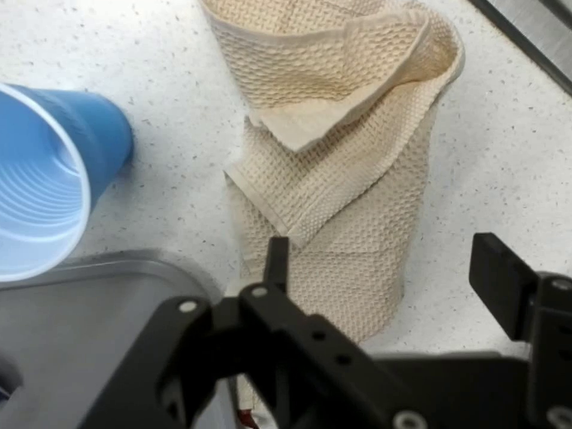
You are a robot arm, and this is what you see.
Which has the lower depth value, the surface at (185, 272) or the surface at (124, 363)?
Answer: The closer one is the surface at (124, 363).
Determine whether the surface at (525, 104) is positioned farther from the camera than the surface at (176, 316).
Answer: Yep.
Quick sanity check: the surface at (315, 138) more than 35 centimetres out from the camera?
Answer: Nope.
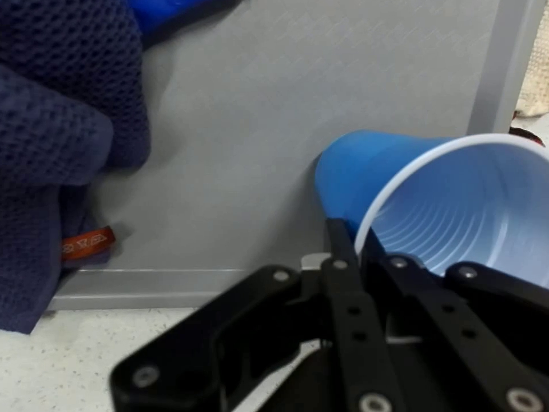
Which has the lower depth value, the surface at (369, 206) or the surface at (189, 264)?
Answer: The closer one is the surface at (369, 206).
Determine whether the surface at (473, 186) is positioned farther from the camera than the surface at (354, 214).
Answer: Yep.
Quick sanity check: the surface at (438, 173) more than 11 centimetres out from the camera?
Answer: Yep.
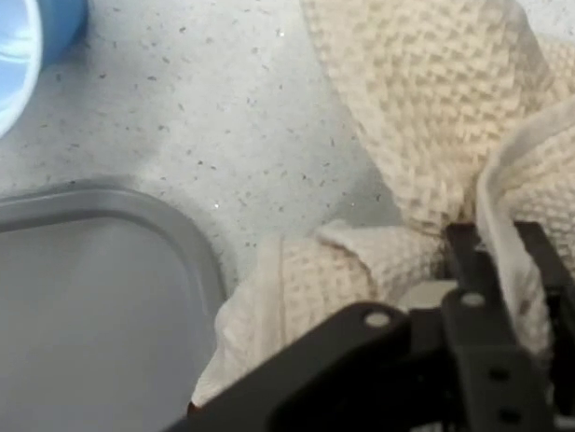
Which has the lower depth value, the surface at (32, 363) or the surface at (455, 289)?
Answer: The closer one is the surface at (455, 289).
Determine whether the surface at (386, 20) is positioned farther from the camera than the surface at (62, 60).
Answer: Nope.
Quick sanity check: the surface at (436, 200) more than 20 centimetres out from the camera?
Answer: Nope.
